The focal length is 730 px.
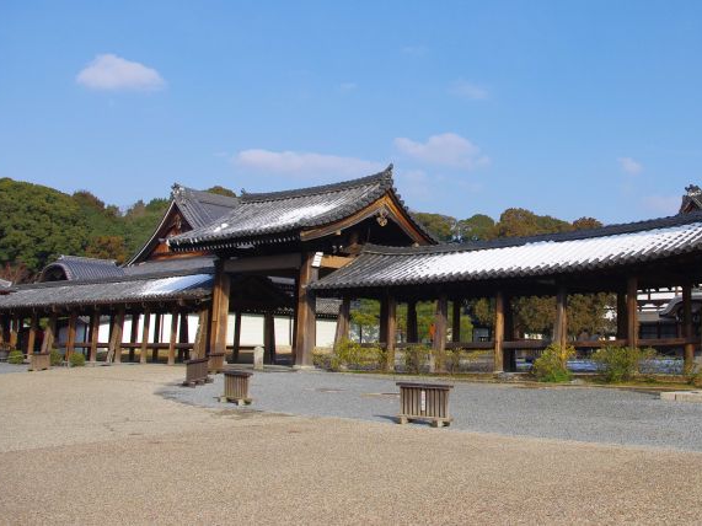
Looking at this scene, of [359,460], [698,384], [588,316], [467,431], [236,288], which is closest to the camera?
[359,460]

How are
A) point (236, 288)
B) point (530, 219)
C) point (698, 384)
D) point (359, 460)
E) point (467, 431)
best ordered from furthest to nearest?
point (530, 219) > point (236, 288) > point (698, 384) > point (467, 431) > point (359, 460)

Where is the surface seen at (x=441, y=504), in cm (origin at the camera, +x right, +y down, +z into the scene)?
(84, 223, 675)

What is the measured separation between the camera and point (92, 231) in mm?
77599

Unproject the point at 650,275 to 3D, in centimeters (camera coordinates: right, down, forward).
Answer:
(814, 35, 1979)

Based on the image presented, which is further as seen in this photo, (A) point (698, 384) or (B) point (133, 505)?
(A) point (698, 384)

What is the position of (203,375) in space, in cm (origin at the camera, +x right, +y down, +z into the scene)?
(-418, 319, 2085)

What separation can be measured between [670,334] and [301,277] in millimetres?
32155

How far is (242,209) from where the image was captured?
110 ft

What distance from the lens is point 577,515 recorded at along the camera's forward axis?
6.30 meters

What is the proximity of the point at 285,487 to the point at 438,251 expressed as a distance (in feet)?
63.3

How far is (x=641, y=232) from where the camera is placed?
2088 centimetres

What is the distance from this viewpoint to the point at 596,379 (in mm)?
18859

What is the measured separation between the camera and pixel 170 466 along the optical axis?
28.7ft

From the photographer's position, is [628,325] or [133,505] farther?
[628,325]

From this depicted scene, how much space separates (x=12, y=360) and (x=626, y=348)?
2797 centimetres

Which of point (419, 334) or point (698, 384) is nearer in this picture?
point (698, 384)

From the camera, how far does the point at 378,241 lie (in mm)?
30863

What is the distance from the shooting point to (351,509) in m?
6.64

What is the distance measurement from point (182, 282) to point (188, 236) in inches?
169

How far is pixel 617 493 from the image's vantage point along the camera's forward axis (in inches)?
278

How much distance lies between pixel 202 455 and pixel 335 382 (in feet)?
38.4

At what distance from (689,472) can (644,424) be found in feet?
13.7
